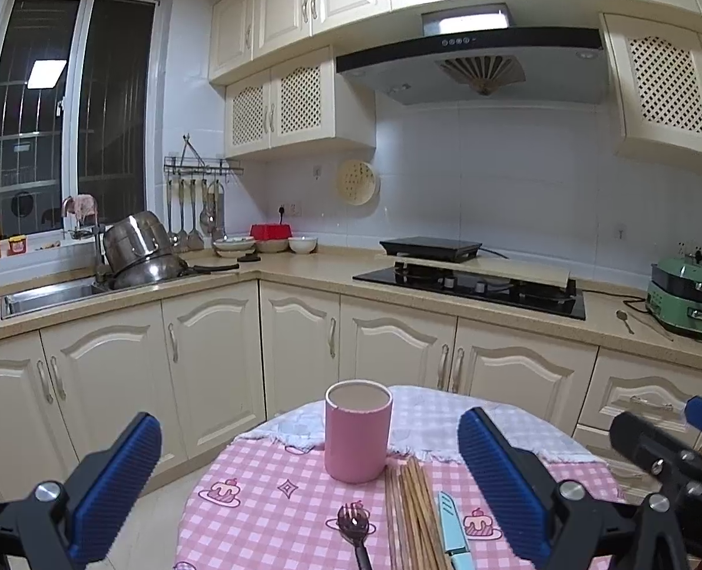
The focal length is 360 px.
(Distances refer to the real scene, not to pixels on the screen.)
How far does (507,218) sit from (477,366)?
0.714 metres

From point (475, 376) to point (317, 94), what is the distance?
4.160ft

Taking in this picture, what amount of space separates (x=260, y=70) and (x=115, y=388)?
1.600 meters

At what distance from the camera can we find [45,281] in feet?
3.669

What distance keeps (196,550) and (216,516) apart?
5.6 centimetres

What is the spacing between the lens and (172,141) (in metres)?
1.570

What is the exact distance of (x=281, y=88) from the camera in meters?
1.530

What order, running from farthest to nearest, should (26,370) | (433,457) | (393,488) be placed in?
(26,370) > (433,457) > (393,488)

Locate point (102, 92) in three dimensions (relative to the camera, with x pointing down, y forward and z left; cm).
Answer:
(-97.5, 126.5, 115.3)

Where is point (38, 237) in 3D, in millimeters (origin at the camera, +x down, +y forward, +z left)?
(-245, 1137, 1344)

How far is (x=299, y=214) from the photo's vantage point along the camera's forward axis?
2.021m

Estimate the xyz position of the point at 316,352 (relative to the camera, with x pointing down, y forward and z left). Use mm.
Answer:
(246, 1307, 124)

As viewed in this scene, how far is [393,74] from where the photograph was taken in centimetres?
116.1

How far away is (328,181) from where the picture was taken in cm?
186.3

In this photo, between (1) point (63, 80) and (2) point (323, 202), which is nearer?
(1) point (63, 80)

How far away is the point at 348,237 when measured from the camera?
185.4 centimetres

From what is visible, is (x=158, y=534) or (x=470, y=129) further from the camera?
(x=470, y=129)

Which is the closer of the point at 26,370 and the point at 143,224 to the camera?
the point at 26,370

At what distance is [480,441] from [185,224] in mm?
1875

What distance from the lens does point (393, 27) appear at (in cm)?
114.1

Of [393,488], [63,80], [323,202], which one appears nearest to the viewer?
[393,488]

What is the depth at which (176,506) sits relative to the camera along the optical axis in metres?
1.048

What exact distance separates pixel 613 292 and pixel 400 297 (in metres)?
0.881
